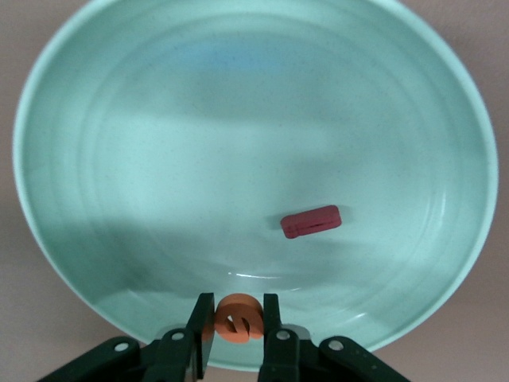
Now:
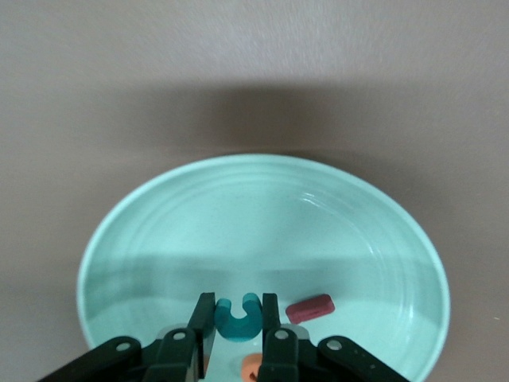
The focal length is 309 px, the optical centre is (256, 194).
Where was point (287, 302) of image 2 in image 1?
[283, 213]
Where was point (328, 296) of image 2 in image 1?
[335, 207]
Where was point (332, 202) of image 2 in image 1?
[362, 69]
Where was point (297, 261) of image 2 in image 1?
[303, 156]
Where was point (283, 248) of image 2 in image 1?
[287, 136]
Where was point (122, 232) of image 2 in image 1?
[71, 84]
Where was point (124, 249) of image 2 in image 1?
[76, 113]
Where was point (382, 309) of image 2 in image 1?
[398, 227]
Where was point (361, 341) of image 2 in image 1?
[365, 264]
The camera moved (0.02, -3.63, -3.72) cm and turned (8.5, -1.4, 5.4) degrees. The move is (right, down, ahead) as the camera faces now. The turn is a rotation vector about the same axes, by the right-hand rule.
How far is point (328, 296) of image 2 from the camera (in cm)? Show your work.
In image 1: (335, 207)
Lens distortion: small
Without the rotation = (335, 207) rotated by (-8.5, 1.4, -5.4) degrees = (347, 246)
Disparity in y = 246 − 296 = -50 px
Pixels from centre = 246 − 194 = 52 px
Depth = (focal length × move down − pixels from centre × move ahead) ÷ disparity = (309 × (-3.63) − 52 × (-3.72)) ÷ (-50) = (-1121.67 − (-193.44)) ÷ (-50) = -928.23 ÷ (-50) = 18.6 cm
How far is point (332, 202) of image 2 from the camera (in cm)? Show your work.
In image 1: (362, 69)
Lens distortion: small
Without the rotation = (362, 69) rotated by (-8.5, 1.4, -5.4) degrees = (355, 110)
Disparity in y = 110 − 202 = -92 px
Pixels from centre = 110 − 194 = -84 px
Depth = (focal length × move down − pixels from centre × move ahead) ÷ disparity = (309 × (-3.63) − (-84) × (-3.72)) ÷ (-92) = (-1121.67 − 312.48) ÷ (-92) = -1434.15 ÷ (-92) = 15.6 cm
